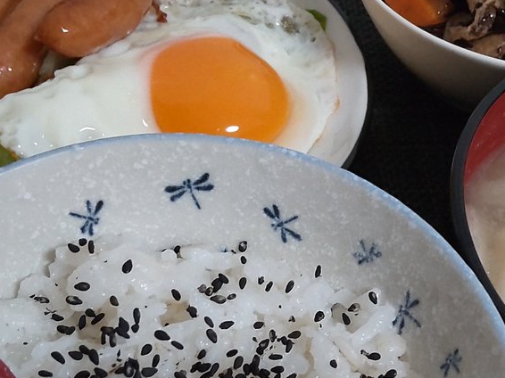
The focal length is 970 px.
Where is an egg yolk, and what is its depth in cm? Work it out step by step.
Pixel: (217, 90)
Endpoints: (152, 73), (288, 110)
Size in pixels = √((288 - 152)² + (110 - 73)²) = 141 px
Real size ≈ 3.9 cm
Depth = focal length · real size / size in pixels = 970 · 3.9 / 141 = 26.8 cm
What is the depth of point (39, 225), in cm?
19.6
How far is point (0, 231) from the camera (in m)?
0.191
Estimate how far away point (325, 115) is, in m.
0.276
